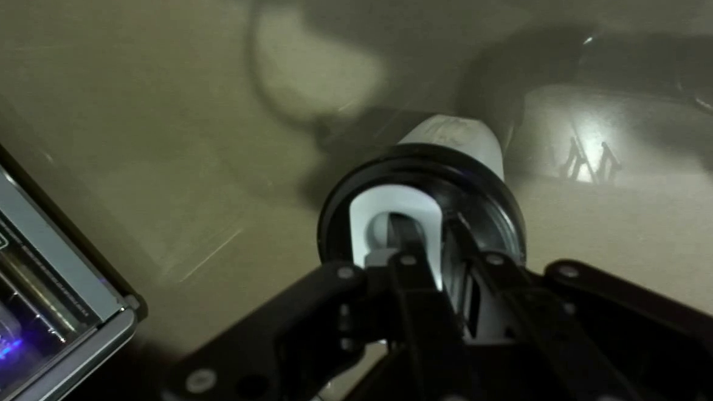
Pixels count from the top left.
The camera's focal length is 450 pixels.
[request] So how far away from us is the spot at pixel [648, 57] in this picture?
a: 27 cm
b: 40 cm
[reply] a
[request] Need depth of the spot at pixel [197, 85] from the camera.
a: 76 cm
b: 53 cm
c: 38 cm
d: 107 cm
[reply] c
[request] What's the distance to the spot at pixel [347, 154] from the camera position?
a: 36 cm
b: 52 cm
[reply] a
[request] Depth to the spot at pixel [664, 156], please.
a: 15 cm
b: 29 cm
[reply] b
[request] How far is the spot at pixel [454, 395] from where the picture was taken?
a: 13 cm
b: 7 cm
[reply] b
